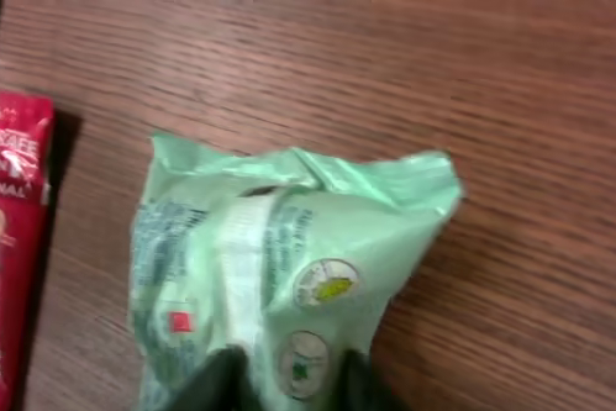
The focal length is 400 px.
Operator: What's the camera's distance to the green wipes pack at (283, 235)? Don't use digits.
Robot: Eight centimetres.
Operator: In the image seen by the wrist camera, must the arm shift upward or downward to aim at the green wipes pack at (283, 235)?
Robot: Up.
